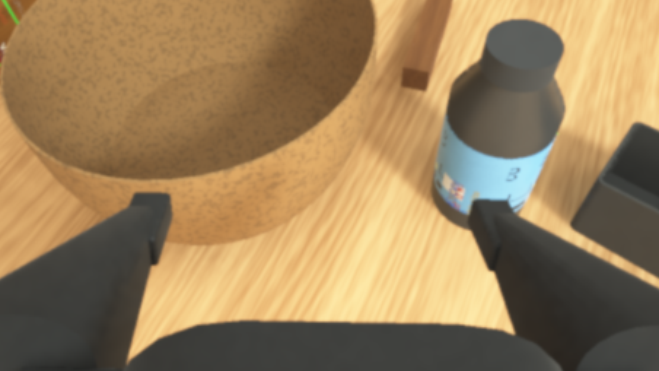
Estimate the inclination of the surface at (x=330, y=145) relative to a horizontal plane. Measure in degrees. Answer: 88°
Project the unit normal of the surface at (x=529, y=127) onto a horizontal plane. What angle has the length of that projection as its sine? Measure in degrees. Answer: 61°
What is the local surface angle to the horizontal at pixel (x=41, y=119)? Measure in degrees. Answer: 83°
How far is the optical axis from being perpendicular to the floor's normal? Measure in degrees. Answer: 56°
